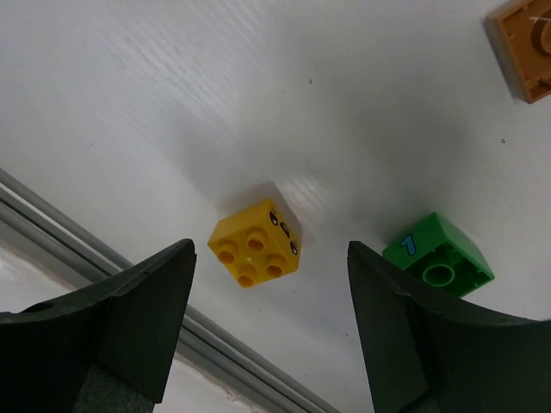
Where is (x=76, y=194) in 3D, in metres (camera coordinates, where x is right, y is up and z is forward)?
(-0.108, 0.005, 0.174)

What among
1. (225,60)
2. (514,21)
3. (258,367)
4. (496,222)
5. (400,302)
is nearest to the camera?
(400,302)

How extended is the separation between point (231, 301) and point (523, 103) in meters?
0.171

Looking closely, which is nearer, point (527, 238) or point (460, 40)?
point (460, 40)

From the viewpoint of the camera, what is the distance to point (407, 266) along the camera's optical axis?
142mm

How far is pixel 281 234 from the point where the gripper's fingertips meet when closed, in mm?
9

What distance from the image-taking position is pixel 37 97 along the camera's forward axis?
0.148m

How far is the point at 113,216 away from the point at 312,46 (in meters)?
0.132

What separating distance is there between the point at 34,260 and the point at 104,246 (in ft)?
0.154

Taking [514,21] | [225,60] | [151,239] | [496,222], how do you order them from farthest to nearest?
[151,239], [496,222], [225,60], [514,21]

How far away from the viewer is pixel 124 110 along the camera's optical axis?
146 millimetres

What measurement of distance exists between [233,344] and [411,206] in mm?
147

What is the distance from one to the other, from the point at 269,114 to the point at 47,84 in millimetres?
97

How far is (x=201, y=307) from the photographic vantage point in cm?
20.7

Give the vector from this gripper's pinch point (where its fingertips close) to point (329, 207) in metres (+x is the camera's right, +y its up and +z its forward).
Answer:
(0.027, 0.017, 0.008)

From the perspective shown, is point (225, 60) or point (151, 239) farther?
point (151, 239)

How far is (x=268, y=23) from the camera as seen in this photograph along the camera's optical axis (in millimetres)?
121

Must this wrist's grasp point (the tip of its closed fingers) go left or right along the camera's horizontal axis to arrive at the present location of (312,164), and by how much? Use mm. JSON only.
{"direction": "right", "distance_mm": 18}

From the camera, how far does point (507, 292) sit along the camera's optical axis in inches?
6.67

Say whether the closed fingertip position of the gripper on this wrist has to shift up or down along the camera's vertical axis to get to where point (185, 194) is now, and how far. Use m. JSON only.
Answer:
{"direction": "up", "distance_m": 0.024}

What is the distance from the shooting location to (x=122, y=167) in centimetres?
16.1

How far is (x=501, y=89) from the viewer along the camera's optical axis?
0.121m

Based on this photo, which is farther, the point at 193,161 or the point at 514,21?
the point at 193,161

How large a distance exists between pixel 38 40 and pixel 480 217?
20.1cm

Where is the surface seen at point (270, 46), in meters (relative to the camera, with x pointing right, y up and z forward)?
(-0.005, 0.058, 0.125)

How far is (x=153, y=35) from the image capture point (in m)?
0.128

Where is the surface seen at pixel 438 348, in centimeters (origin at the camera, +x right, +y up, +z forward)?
(2.8, -2.6, 6.0)
